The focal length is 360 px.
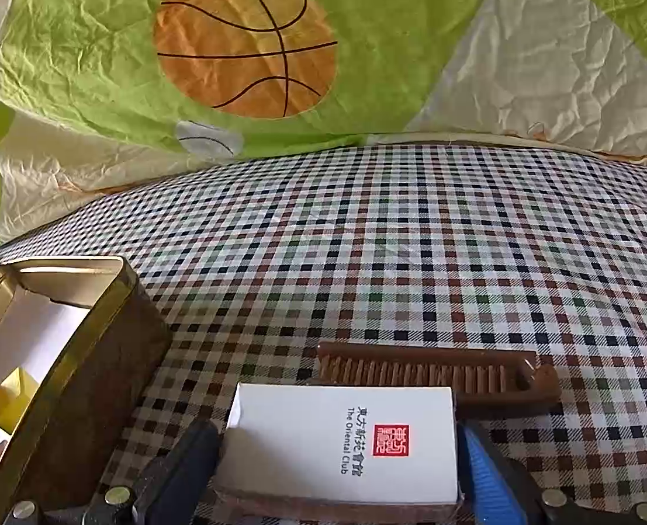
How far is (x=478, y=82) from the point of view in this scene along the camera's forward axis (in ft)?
0.877

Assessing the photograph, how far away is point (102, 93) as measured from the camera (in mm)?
283

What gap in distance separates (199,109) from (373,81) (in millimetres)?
157

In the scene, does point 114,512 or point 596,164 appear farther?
point 596,164

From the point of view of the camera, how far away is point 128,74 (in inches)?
10.69

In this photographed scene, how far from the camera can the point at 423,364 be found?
13.0 centimetres

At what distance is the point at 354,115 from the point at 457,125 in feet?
0.311

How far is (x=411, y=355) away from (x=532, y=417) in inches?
2.22

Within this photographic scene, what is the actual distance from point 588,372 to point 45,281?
1.113 feet

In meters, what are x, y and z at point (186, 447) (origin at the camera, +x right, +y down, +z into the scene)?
(-0.039, 0.049, 0.084)

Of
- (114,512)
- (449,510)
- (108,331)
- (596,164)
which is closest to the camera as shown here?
(114,512)

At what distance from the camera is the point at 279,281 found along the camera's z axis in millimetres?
203

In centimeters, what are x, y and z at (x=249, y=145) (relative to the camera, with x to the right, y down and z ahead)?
(-7.2, -11.9, 34.1)

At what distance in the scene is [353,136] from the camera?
326 mm

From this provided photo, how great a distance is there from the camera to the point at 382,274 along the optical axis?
0.637ft

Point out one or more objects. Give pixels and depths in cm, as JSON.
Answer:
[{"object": "brown brush", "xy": [435, 374], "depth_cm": 12.5}, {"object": "white box", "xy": [305, 443], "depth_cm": 9.9}]

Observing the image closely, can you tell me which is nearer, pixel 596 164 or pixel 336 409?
pixel 336 409

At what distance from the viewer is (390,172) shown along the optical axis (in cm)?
28.7
